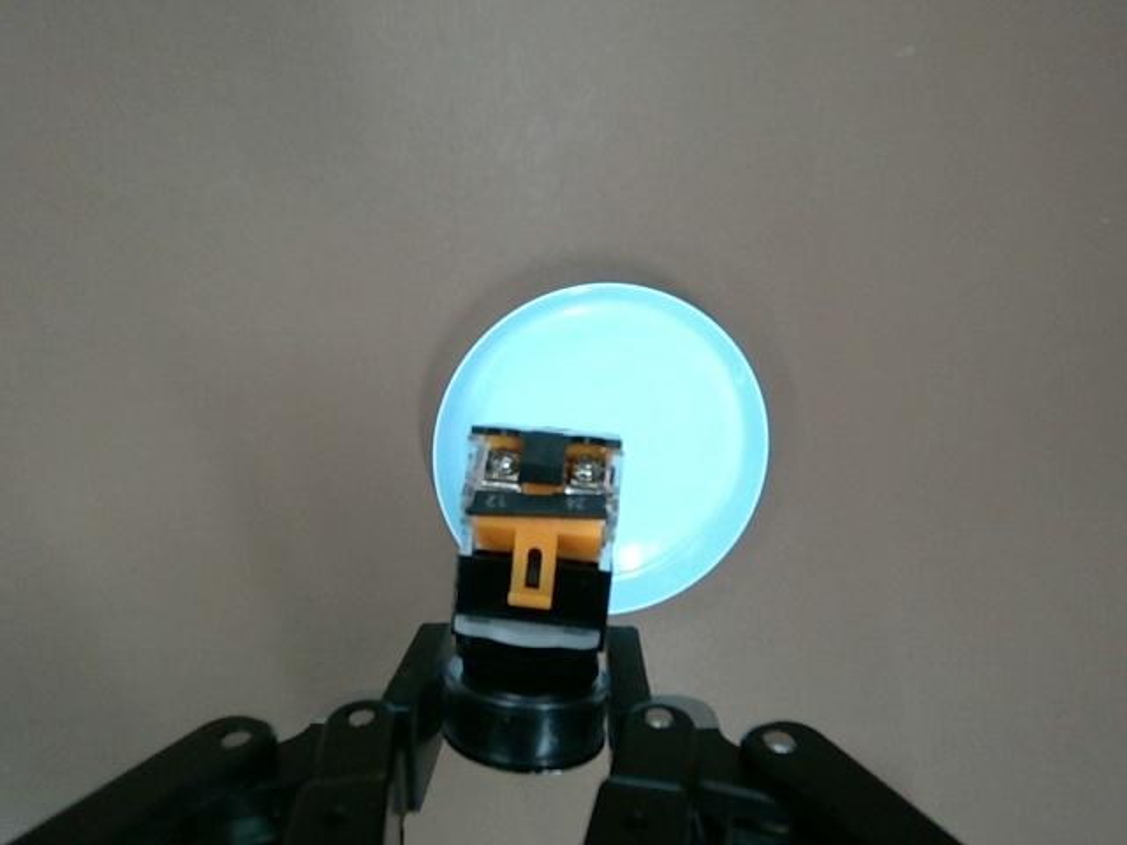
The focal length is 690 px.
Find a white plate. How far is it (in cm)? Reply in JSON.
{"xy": [608, 356], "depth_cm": 37.3}
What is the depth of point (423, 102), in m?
0.337
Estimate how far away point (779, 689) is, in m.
0.436
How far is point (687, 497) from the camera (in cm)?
39.7
